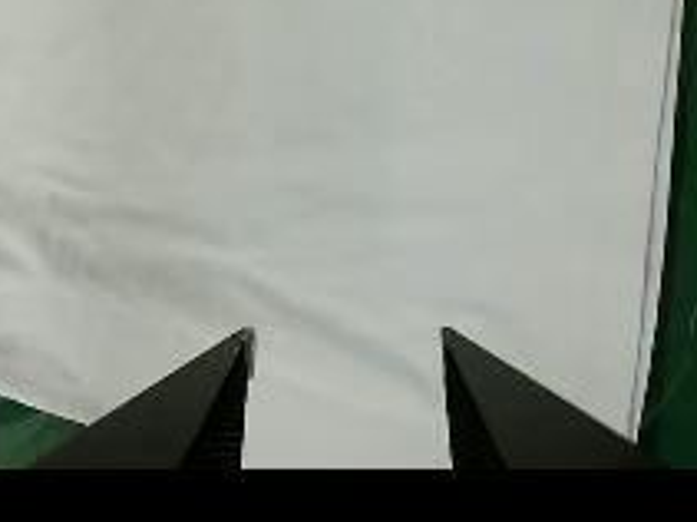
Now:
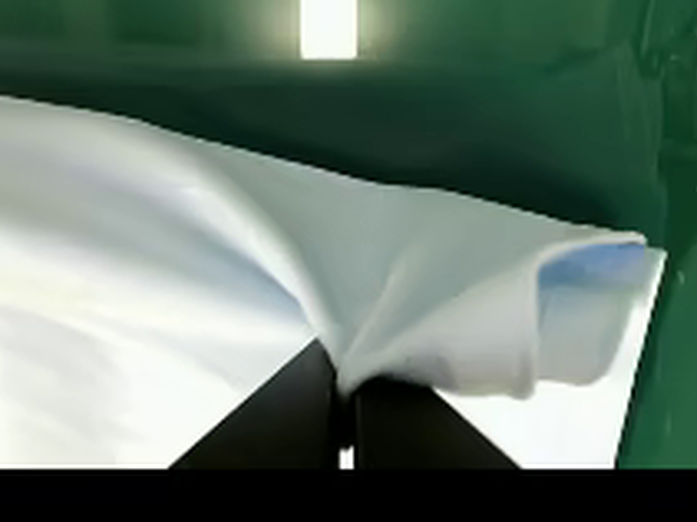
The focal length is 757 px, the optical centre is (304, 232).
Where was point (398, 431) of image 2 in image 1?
on the gripper
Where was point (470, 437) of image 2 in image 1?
on the gripper
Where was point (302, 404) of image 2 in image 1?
on the gripper
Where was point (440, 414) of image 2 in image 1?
on the gripper
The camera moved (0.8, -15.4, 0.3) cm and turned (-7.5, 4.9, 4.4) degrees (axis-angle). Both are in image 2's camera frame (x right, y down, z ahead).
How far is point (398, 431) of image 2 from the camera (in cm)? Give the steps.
Same point in image 1: it moves with the camera, so can't triangulate
Estimated depth ≈ 11.8 cm
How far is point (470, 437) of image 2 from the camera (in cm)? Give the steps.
Same point in image 1: it moves with the camera, so can't triangulate
Estimated depth ≈ 11.5 cm
